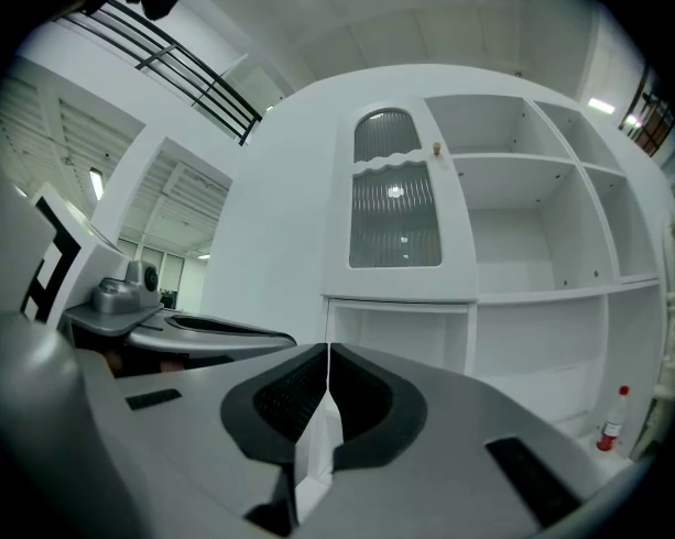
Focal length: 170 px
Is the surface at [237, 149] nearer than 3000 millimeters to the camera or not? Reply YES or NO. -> YES
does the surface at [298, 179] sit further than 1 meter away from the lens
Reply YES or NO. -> NO
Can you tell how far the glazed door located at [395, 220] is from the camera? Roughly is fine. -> Around 32 centimeters
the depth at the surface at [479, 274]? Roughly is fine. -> Around 43 centimeters
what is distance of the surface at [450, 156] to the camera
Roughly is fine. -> Around 28 centimeters
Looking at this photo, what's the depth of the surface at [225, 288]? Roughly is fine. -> Around 96 centimeters
